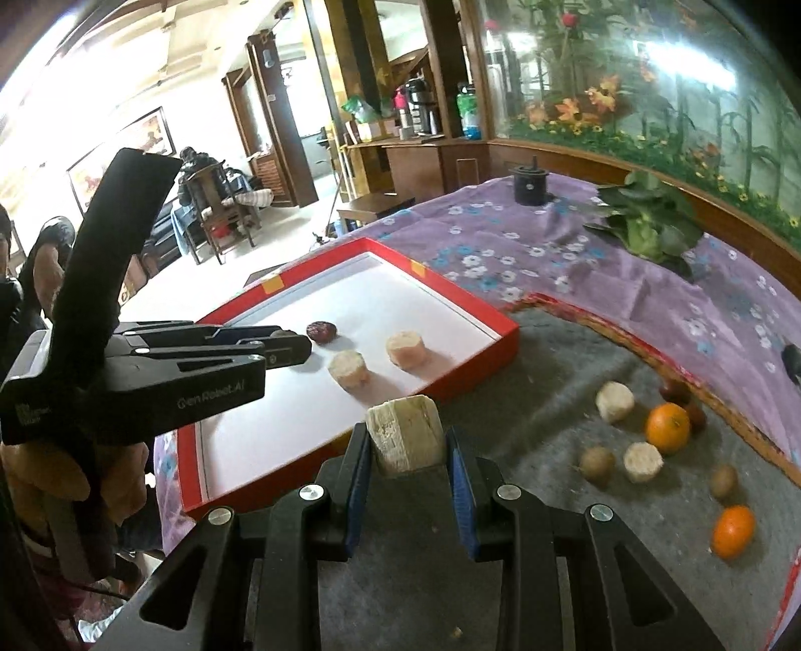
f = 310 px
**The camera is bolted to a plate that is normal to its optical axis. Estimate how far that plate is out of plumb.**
40°.

